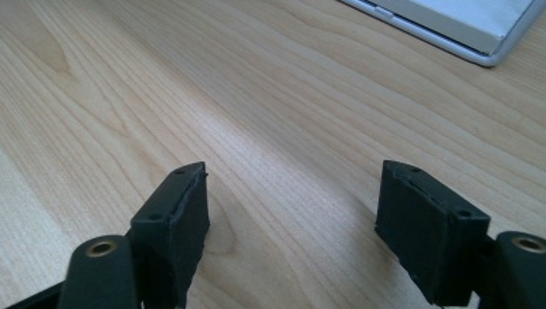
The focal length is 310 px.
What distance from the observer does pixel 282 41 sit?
0.163 m

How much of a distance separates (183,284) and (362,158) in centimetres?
8.5

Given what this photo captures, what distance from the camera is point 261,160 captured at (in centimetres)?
12.5

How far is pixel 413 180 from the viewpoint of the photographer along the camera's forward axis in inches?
3.07

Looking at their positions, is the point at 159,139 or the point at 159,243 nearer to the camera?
the point at 159,243

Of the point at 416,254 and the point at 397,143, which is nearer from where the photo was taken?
the point at 416,254

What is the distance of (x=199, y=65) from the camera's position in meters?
0.152

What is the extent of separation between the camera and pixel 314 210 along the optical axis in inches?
4.48

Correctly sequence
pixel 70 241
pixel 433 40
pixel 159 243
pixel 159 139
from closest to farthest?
pixel 159 243, pixel 70 241, pixel 159 139, pixel 433 40

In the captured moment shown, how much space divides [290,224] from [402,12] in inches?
5.17

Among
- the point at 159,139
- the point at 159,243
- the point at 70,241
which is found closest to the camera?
the point at 159,243

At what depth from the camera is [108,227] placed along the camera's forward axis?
0.108 metres

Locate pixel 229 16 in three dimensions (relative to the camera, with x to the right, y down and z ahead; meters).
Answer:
(-0.025, -0.078, 0.173)

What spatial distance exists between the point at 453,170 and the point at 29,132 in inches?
6.98

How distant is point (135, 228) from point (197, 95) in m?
0.091

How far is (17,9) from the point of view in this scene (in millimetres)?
174

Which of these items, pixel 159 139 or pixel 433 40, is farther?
pixel 433 40

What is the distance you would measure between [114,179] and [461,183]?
13.6 centimetres

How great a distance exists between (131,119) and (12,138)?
4.9 cm

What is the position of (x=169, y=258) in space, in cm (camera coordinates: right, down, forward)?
(-2.1, 2.1, 6.2)

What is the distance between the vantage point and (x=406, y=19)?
0.168 metres

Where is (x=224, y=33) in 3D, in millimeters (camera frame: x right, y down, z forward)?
(-26, -65, 166)

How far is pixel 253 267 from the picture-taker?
10.3 centimetres
